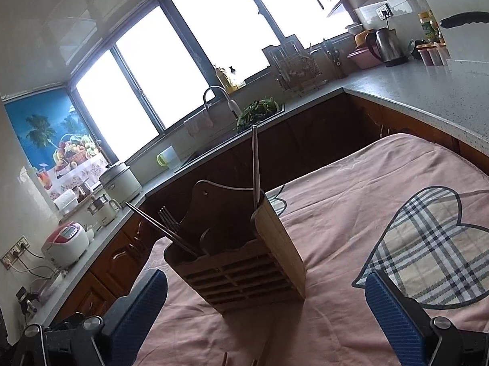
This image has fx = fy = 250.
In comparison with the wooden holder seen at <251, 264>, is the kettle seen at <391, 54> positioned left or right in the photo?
Right
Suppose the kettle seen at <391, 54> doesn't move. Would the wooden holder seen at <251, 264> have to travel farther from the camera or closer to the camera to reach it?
Farther
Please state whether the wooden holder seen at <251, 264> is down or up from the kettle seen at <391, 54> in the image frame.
Down
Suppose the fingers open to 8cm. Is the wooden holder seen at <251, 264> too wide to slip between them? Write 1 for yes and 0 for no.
1
